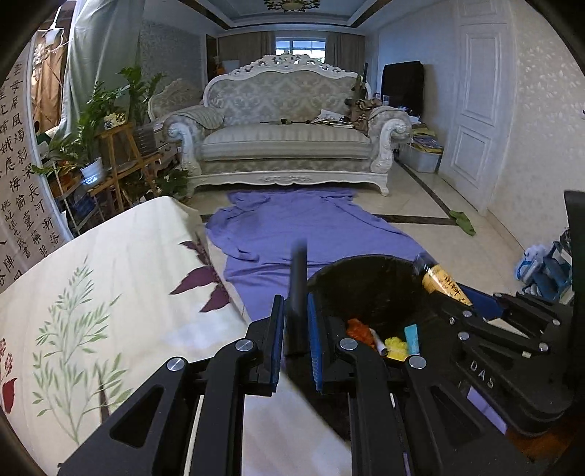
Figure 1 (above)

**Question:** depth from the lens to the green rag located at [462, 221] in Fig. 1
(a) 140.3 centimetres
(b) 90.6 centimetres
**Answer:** (a) 140.3 centimetres

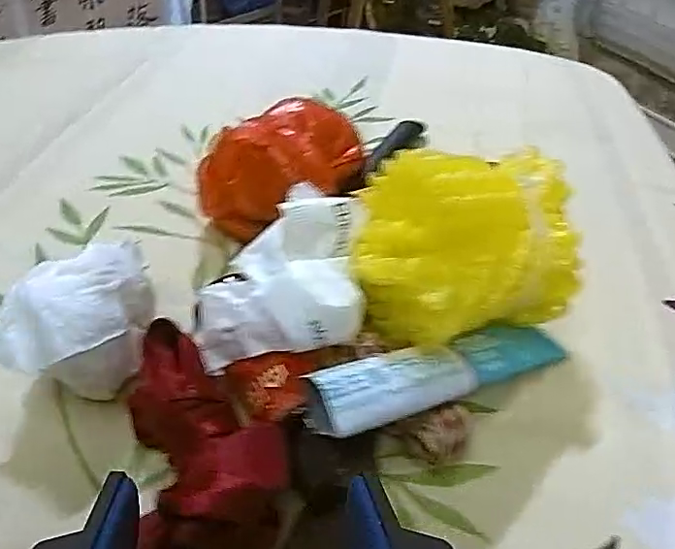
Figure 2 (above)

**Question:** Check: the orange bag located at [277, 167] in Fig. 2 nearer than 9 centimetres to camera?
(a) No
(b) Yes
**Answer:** (a) No

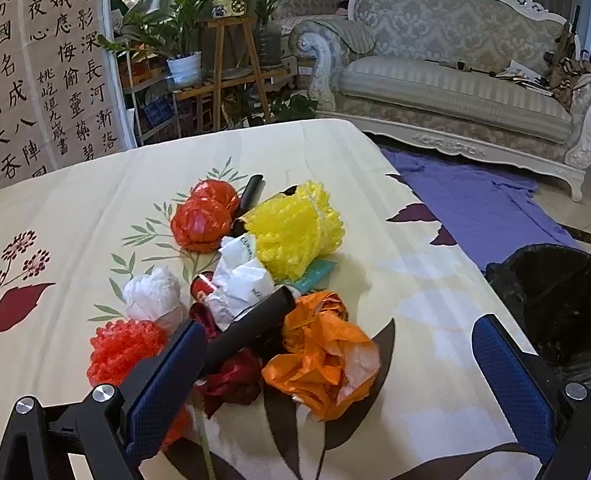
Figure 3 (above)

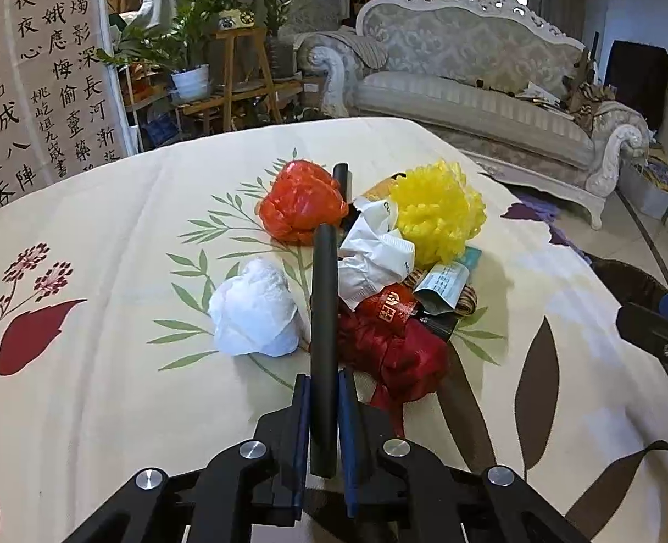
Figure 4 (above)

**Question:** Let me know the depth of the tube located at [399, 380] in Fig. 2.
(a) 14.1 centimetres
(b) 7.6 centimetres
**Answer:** (a) 14.1 centimetres

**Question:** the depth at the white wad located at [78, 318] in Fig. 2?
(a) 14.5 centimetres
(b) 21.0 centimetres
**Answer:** (a) 14.5 centimetres

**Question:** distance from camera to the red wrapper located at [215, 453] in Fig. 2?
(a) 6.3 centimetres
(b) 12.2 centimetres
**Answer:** (b) 12.2 centimetres

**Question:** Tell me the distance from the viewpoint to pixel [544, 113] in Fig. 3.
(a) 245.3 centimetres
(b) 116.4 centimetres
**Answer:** (b) 116.4 centimetres

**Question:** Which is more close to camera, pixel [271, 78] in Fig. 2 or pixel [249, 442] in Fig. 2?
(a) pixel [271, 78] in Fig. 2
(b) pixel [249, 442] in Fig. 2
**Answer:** (b) pixel [249, 442] in Fig. 2

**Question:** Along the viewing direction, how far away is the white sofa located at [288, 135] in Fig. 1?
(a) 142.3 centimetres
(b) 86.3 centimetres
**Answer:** (a) 142.3 centimetres

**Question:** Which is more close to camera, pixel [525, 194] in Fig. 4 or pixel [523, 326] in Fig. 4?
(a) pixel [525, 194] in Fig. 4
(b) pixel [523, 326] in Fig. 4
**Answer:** (b) pixel [523, 326] in Fig. 4

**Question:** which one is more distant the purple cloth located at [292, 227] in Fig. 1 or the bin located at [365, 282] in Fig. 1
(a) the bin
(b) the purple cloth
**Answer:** (b) the purple cloth

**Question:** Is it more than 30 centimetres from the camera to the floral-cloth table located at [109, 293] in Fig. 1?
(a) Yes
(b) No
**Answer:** (b) No

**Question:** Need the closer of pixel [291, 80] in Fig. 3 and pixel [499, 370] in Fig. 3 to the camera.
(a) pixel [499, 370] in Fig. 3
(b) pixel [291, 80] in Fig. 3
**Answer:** (a) pixel [499, 370] in Fig. 3

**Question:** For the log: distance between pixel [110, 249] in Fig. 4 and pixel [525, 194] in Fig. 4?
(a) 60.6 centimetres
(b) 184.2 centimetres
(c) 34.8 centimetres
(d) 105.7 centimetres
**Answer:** (b) 184.2 centimetres

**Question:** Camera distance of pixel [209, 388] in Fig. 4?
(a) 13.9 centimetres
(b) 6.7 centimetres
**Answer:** (a) 13.9 centimetres

